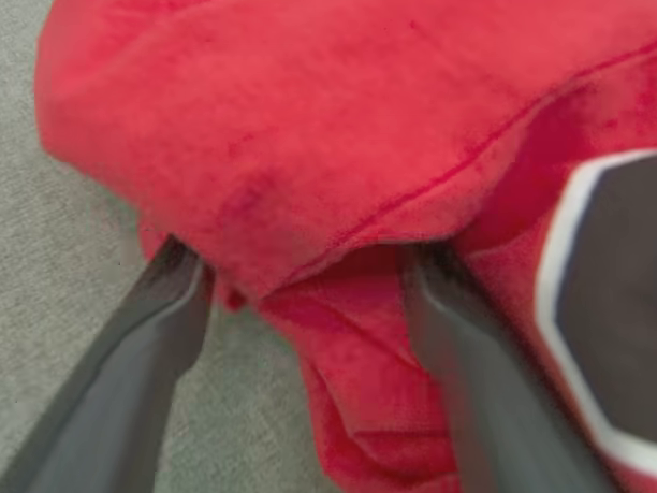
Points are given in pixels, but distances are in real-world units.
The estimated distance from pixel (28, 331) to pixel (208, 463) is 0.052m.
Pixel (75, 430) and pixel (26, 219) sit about 0.091m from each other.
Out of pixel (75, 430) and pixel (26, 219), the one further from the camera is pixel (26, 219).
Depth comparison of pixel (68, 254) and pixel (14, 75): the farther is pixel (14, 75).
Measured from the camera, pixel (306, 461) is 0.108m away.
